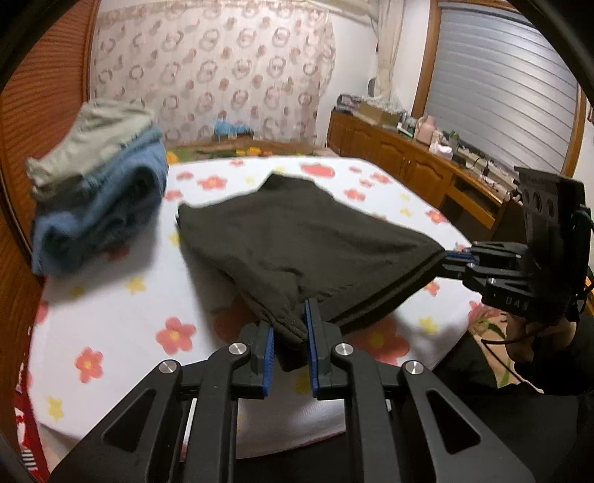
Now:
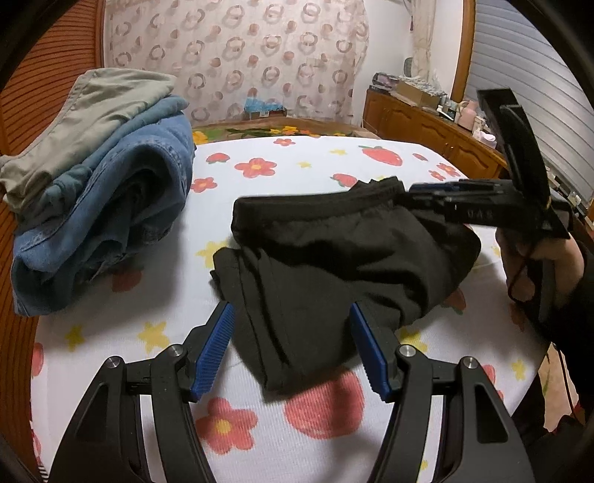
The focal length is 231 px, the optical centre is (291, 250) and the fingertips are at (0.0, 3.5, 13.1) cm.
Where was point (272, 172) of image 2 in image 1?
[224, 187]
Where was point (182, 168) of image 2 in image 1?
[162, 181]
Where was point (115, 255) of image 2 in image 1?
[118, 231]
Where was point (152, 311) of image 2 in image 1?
[136, 272]
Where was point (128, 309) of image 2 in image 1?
[119, 271]
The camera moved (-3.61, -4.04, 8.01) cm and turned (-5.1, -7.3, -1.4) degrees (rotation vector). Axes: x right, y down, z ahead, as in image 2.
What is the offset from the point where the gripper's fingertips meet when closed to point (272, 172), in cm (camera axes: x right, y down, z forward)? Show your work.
In image 1: (224, 187)
Lens distortion: too large to triangulate
Estimated depth ~ 26.4 cm
Right of the camera ~ -2.2 cm
Down from the camera ~ -9.2 cm
Offset = (right, down, depth) - fingertips = (-2.2, -9.2, 26.4) - (0.0, 3.5, 13.1) = (-2.2, -12.7, 13.3) cm
Between the fingers? no
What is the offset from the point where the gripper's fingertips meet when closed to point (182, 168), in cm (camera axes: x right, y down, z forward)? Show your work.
In image 1: (162, 181)
Lens distortion: too large to triangulate
Estimated depth ~ 11.4 cm
Right of the camera ~ -6.1 cm
Down from the camera ~ -4.6 cm
Offset = (right, down, depth) - fingertips = (-6.1, -4.6, 11.4) - (0.0, 3.5, 13.1) = (-6.1, -8.1, -1.7) cm
Between the fingers? no
